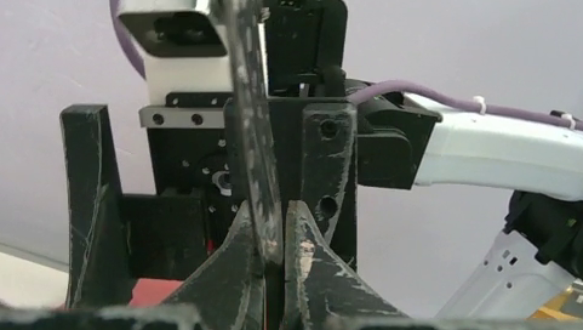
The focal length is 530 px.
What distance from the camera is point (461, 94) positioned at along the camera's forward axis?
2.454ft

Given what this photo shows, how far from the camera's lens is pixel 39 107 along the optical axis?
0.745 meters

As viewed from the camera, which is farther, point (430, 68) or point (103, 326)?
point (430, 68)

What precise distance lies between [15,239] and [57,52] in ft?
1.027

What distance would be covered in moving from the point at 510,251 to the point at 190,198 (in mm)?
347

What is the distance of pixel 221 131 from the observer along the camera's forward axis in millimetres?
258

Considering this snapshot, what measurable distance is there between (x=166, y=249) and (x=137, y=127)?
1.709 feet

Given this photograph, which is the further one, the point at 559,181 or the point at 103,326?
the point at 559,181

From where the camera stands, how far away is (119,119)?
752 millimetres

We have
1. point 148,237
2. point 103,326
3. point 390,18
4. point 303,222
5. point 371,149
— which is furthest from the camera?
point 390,18

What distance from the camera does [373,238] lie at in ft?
2.713

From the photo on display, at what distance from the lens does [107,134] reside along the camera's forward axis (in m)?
0.244

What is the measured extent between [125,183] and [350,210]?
0.614m

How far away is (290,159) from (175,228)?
0.072 metres

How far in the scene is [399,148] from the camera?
1.090ft

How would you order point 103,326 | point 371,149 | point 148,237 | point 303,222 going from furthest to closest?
point 371,149
point 148,237
point 303,222
point 103,326

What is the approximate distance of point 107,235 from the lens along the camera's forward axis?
23.9cm

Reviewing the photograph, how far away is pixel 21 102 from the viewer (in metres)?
0.742

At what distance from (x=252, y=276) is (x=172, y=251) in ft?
0.610

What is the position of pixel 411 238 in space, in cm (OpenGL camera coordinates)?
(18.7, -11.4, -82.7)

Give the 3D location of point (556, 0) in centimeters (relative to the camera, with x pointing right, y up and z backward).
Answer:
(36.0, 22.3, -70.3)

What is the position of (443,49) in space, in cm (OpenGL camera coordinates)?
(21.0, 16.1, -72.4)

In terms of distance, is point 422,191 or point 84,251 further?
point 422,191
